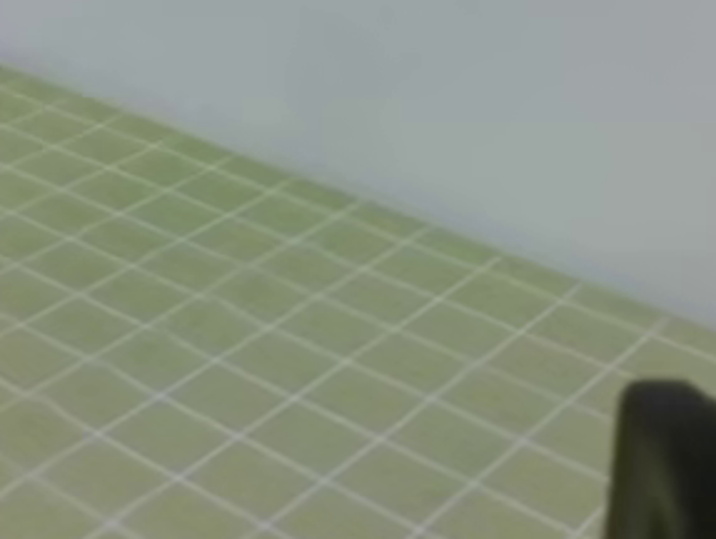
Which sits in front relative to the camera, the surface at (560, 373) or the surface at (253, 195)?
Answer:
the surface at (560, 373)
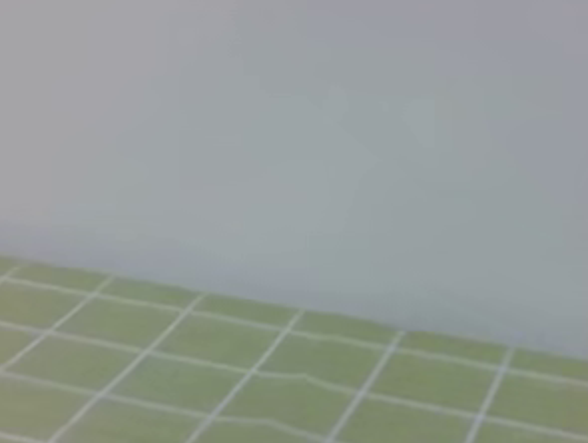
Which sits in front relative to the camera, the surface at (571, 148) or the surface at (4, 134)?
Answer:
the surface at (571, 148)
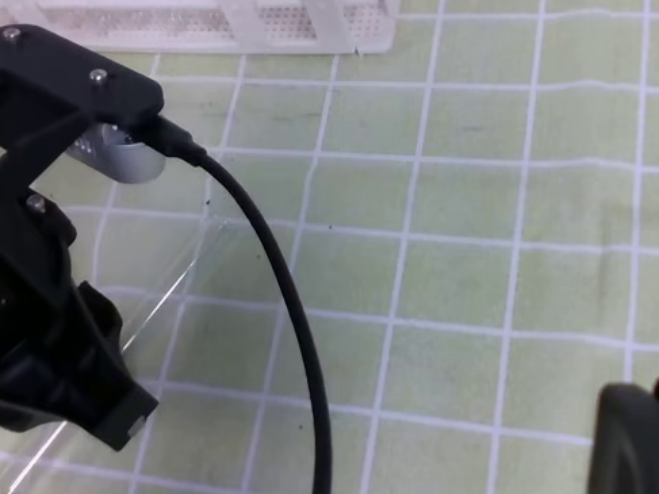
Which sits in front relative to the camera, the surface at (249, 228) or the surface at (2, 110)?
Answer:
the surface at (2, 110)
